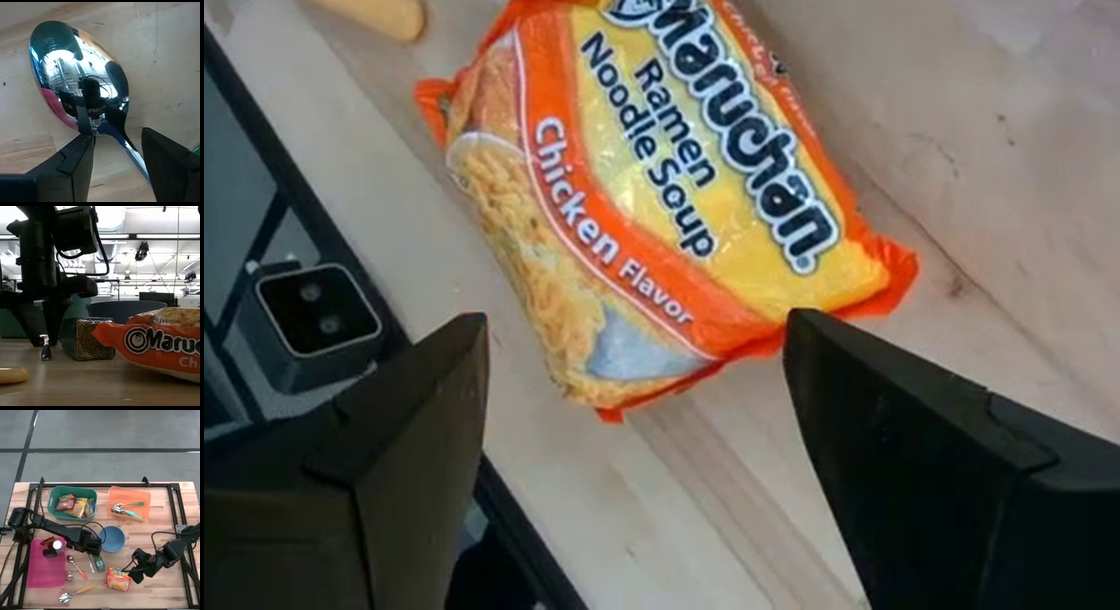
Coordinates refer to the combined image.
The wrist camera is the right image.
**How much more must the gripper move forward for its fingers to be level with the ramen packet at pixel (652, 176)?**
8.0 cm

